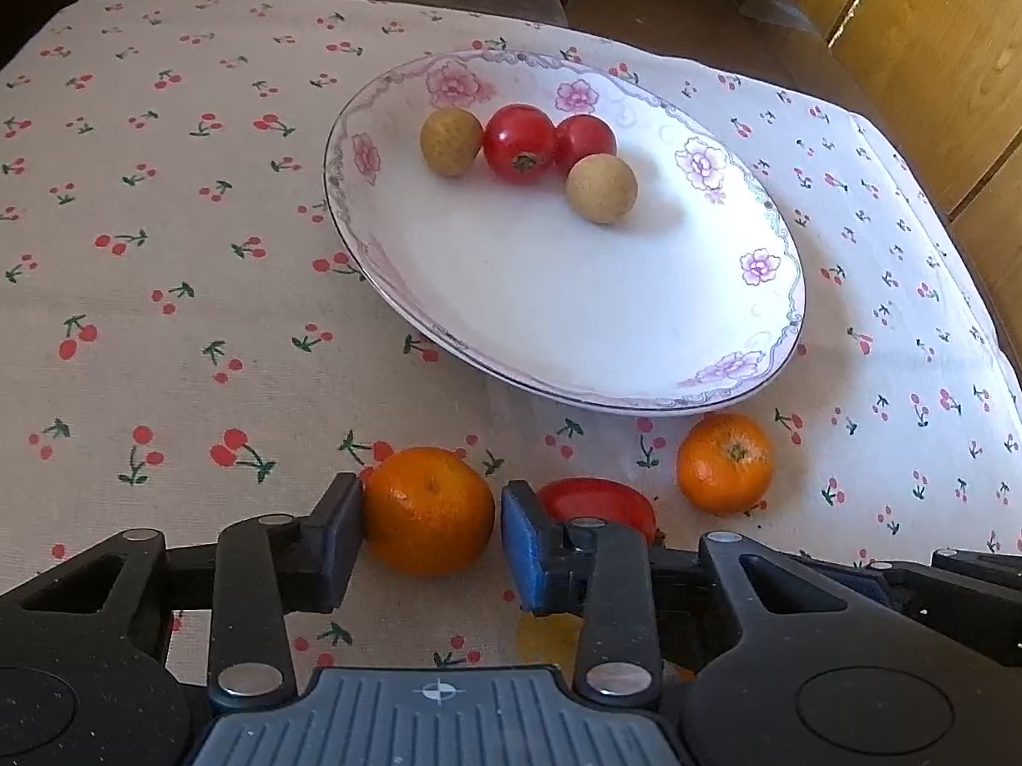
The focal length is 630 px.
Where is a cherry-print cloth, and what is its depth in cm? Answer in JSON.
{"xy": [108, 315], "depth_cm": 18.7}
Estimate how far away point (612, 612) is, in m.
0.075
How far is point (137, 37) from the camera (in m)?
0.284
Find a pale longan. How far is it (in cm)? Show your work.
Pixel: (451, 134)
Edges: (421, 127), (476, 154)
Apparent span = sqrt((476 - 421)^2 + (154 - 127)^2) = 61 px
Physical span: about 2.4 cm
Depth = focal length * physical span / apparent span = 630 * 2.4 / 61 = 24.8 cm
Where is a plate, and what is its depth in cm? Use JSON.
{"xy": [670, 311], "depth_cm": 22.7}
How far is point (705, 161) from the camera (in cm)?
26.0
